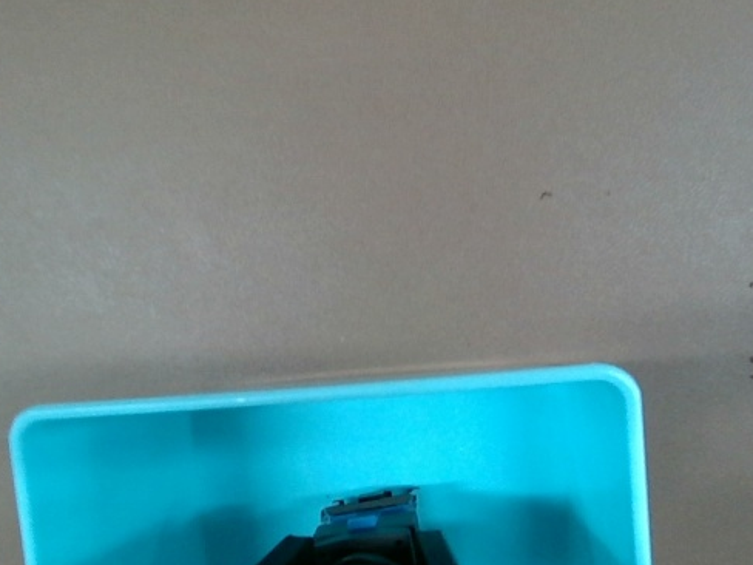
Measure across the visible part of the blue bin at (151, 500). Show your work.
Physical size: about 14.1 cm
Edges: (22, 533), (645, 493)
Apparent size = sqrt((645 - 22)^2 + (533 - 493)^2) = 624 px
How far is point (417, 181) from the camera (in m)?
0.193
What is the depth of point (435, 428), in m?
0.194
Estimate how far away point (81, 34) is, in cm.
20.4
